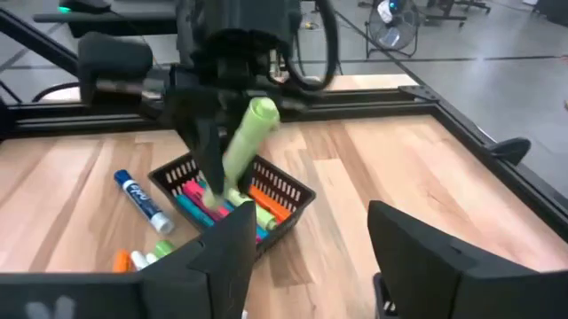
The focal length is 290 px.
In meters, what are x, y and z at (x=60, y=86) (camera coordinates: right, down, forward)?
(-0.415, -0.140, 0.527)

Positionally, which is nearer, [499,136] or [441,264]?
[441,264]

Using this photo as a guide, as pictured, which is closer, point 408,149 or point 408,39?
point 408,149

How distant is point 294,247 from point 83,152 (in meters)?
0.33

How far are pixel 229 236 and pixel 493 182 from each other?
46.9 centimetres

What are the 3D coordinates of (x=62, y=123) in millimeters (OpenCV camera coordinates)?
(-340, -59, 435)

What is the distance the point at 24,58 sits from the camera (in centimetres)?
238.9

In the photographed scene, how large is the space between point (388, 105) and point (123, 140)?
0.46 metres

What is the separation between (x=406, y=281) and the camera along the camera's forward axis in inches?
3.12

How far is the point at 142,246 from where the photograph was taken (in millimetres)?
307

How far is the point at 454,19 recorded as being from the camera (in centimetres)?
409.8

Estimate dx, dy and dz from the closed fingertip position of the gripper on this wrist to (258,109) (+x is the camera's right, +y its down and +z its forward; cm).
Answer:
(-3.0, -5.7, 10.2)

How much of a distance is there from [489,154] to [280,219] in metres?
0.35

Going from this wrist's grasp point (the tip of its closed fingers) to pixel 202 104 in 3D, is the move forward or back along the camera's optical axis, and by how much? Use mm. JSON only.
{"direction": "forward", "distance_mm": 95}

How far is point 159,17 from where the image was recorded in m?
0.74

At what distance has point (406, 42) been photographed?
10.335 ft

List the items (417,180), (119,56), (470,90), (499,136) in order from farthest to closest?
(470,90) > (499,136) > (417,180) > (119,56)

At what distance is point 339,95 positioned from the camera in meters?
0.55

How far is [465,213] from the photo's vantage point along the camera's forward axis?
14.61 inches

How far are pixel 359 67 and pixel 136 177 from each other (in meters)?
2.72

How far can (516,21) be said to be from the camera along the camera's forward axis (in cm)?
426.3

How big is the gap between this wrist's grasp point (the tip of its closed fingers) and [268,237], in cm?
18.5

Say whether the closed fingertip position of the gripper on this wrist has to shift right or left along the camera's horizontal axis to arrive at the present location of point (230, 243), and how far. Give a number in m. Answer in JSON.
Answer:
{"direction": "left", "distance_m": 0.024}

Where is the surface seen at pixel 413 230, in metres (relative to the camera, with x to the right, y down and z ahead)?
(0.035, 0.019, 0.078)

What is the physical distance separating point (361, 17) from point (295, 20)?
4040 mm

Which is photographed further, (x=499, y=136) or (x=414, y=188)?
(x=499, y=136)

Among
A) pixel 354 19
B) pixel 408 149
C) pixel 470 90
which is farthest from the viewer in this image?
pixel 354 19
